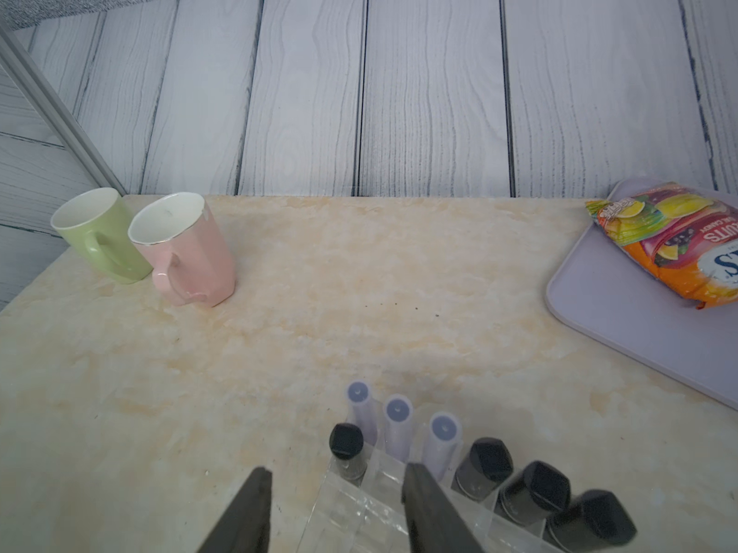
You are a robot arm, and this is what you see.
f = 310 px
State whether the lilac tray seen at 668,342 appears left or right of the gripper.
right
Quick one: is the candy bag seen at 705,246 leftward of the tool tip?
no
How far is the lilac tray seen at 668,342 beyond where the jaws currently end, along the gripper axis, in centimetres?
15.8 cm
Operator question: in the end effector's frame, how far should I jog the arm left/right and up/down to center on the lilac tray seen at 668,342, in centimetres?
27.9 cm to the right, 6.2 cm down
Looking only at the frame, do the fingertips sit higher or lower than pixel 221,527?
higher
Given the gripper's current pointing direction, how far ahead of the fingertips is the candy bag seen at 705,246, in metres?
0.208 m
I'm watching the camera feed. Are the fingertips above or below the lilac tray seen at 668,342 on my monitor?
below
